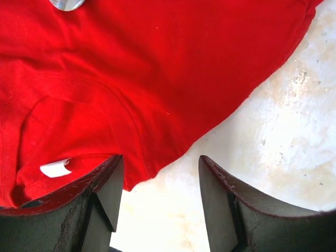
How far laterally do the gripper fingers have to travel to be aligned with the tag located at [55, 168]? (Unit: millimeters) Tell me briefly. Just about 98 mm left.
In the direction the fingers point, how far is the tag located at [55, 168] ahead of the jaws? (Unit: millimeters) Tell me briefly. About 25 mm, forward only.
